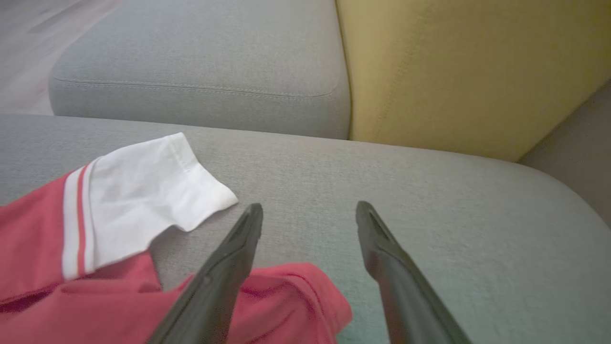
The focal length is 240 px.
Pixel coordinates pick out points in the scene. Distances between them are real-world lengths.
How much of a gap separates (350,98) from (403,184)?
0.920 ft

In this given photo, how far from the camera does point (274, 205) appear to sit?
20.7 cm

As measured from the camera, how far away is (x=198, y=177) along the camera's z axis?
0.705ft

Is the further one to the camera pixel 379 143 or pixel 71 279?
pixel 379 143

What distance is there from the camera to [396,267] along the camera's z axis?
7.4cm

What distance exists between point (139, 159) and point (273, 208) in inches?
4.82

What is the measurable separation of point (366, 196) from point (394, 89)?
0.197m

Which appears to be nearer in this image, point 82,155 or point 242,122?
point 82,155

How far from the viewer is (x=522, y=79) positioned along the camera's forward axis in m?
0.285

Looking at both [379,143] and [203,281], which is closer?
[203,281]

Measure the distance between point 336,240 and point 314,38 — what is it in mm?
470

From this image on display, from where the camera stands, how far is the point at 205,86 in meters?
0.383

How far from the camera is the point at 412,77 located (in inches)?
12.18

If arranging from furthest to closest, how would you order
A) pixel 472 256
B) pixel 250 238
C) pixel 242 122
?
pixel 242 122, pixel 472 256, pixel 250 238

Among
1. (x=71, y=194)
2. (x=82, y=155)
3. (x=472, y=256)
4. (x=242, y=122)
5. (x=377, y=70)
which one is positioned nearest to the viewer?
(x=71, y=194)

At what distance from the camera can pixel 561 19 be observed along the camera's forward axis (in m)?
0.229

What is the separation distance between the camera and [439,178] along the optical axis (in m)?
0.261

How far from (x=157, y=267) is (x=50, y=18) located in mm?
2057

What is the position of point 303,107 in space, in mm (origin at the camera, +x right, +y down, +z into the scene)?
(-3, -145, 405)

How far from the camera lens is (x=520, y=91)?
298 millimetres

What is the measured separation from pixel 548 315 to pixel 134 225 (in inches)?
12.87

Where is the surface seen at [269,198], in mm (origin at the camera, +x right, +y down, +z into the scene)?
(-33, 6, 212)

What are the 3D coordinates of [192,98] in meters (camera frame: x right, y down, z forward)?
(-0.187, -0.154, 0.385)
